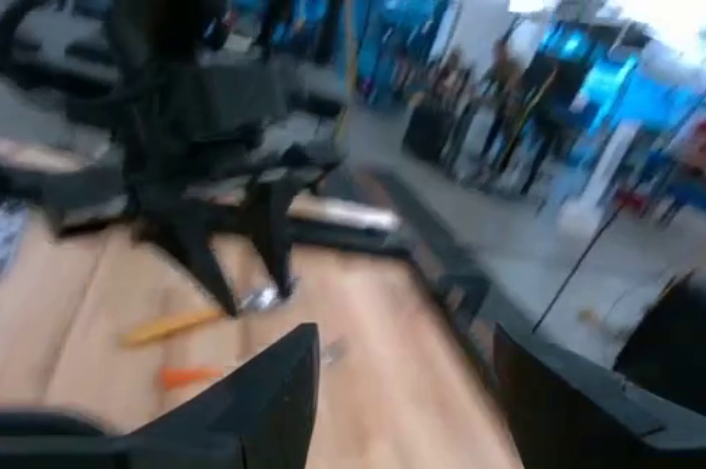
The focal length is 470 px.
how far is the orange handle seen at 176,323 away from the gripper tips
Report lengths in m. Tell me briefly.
0.361 m in a straight line.

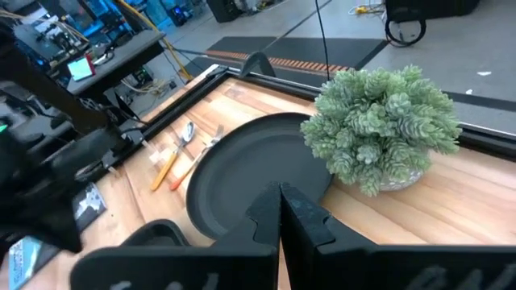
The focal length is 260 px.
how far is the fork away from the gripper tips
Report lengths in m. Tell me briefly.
0.445 m in a straight line.

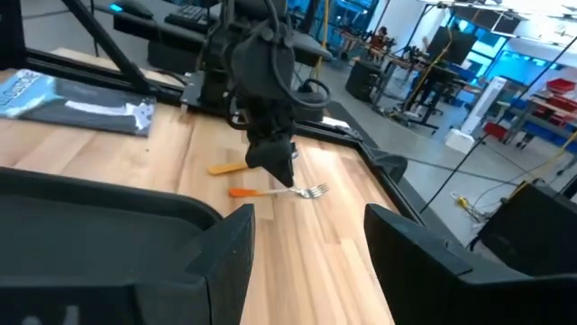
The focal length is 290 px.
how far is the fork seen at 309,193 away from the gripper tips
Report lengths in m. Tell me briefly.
0.383 m in a straight line.

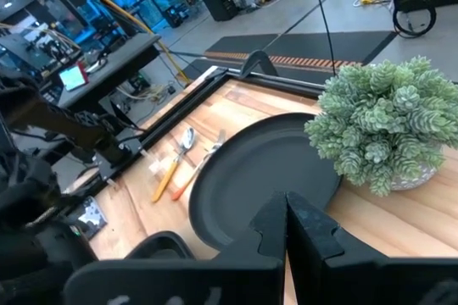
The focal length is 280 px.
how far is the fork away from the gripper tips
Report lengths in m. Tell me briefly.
0.445 m in a straight line.

